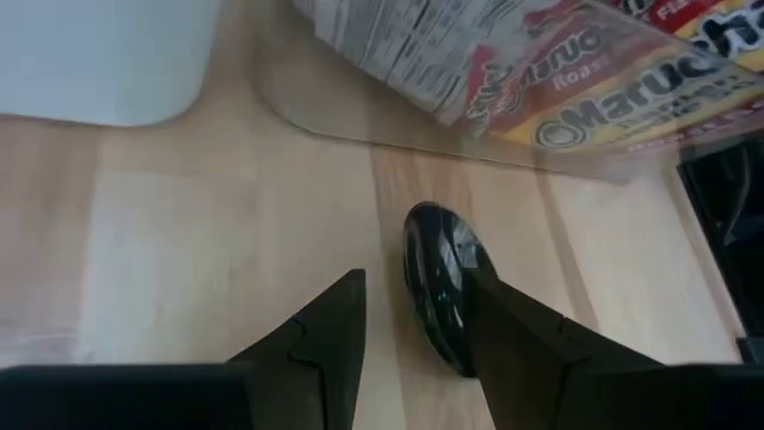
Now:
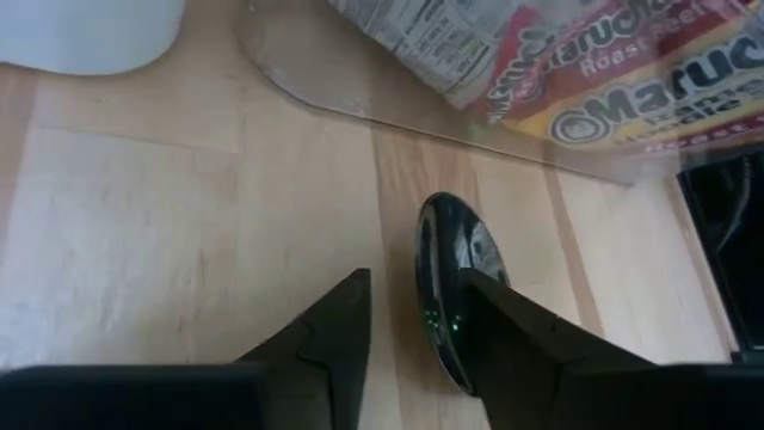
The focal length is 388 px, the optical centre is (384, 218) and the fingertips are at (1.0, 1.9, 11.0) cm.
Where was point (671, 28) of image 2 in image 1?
[626, 46]
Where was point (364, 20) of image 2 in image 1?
[358, 59]
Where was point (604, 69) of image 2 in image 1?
[574, 83]
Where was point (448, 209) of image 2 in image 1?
[431, 217]
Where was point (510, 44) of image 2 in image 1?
[476, 74]
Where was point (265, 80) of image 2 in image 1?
[276, 116]
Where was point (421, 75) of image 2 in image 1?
[411, 99]
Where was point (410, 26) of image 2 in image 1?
[394, 62]
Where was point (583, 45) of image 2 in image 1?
[554, 63]
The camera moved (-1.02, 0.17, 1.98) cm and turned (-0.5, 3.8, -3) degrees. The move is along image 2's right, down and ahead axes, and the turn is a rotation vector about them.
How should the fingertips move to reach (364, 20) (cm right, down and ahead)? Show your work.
In image 1: (358, 59)
Lens distortion: small
Corrected for the turn = (358, 59) rotated by (0.5, -3.8, 3) degrees = (340, 52)
Shift in y = 52 - 20 = 32 px
Pixels from centre = 52 - 218 = -166 px
Depth = (focal length * move down - pixels from centre * move ahead) / shift = (388 * 0.17 - (-166) * 1.98) / 32 = (65.96 - (-328.68)) / 32 = 394.64 / 32 = 12.3 cm
Right of the camera = (x - centre x) * depth / focal length = (364 - 384) * 12.3 / 388 = -0.6 cm
Down from the camera = (y - centre y) * depth / focal length = (20 - 218) * 12.3 / 388 = -6.3 cm
Offset = (right, down, depth) - fingertips = (-0.6, -6.3, 12.3) - (1.0, 1.9, 11.0) = (-1.6, -8.2, 1.3) cm
If I closed now, would that point be between the fingertips? no
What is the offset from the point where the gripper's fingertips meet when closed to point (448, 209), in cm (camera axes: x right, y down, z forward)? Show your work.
In image 1: (431, 217)
Lens distortion: small
Corrected for the turn = (431, 217) rotated by (0.5, -3.8, 3) degrees = (405, 215)
Shift in x = 405 - 448 = -43 px
Pixels from centre = 405 - 384 = 21 px
Depth = (focal length * move right - pixels from centre * move ahead) / shift = (388 * (-1.02) - 21 * 1.98) / (-43) = (-395.76 - 41.58) / (-43) = -437.34 / (-43) = 10.2 cm
Right of the camera = (x - centre x) * depth / focal length = (448 - 384) * 10.2 / 388 = 1.7 cm
Down from the camera = (y - centre y) * depth / focal length = (209 - 218) * 10.2 / 388 = -0.2 cm
Offset = (right, down, depth) - fingertips = (1.7, -0.2, 10.2) - (1.0, 1.9, 11.0) = (0.7, -2.1, -0.8) cm
If I closed now, would that point be between the fingertips? no
